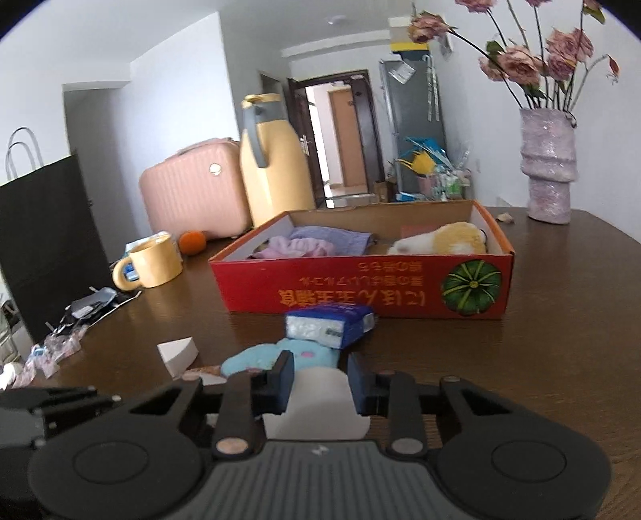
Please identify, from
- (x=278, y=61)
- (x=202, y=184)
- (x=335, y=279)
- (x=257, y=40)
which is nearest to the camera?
(x=335, y=279)

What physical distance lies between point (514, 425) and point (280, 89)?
4551 millimetres

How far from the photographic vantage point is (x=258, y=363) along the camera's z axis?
213mm

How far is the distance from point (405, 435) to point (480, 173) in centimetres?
201.9

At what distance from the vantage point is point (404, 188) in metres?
2.952

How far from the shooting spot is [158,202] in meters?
0.668

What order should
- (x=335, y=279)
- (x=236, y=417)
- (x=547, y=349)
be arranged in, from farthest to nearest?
(x=335, y=279)
(x=547, y=349)
(x=236, y=417)

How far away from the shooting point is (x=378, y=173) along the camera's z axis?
175.98 inches

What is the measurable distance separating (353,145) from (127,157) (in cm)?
348.4

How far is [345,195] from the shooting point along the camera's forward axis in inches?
186.17

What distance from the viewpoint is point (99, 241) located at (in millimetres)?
532

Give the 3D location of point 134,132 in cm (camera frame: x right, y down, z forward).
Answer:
(-224.6, -186.7, 271.6)

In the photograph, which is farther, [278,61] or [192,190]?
[278,61]

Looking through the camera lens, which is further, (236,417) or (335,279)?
(335,279)

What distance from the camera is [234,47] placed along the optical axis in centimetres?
230.9

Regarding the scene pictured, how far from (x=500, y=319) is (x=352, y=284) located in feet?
0.515

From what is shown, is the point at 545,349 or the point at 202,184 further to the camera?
the point at 202,184

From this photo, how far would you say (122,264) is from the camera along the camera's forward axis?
0.477 meters

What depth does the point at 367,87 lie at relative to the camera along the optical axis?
12.693 feet

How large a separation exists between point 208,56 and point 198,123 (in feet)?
2.502

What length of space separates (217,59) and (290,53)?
1958 millimetres

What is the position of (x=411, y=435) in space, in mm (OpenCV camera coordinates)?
(22, 37, 65)

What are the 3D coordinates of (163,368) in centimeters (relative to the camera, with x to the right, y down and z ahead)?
(-17.1, 8.8, 28.2)
